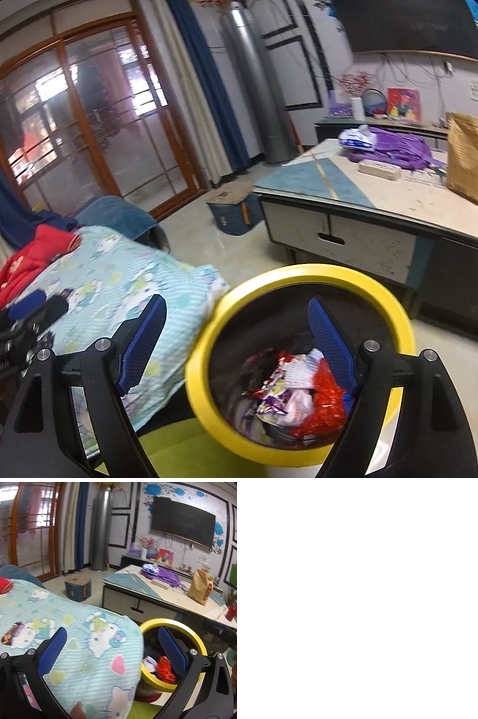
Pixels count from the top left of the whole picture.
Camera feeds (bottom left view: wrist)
The range from the camera to the blanket near <78, 610> is 11.6 inches.
The depth gap between pixel <31, 629> and the farther pixel <188, 643> is 5.8 inches.
As the crow flies, the blanket near <78, 610> to pixel <188, 643> is 16.2 inches.
The camera's distance to pixel <151, 602> comes out to 29.8 inches.
From the camera's viewpoint, the farther of pixel <89, 675> and pixel <173, 554> is pixel <173, 554>.
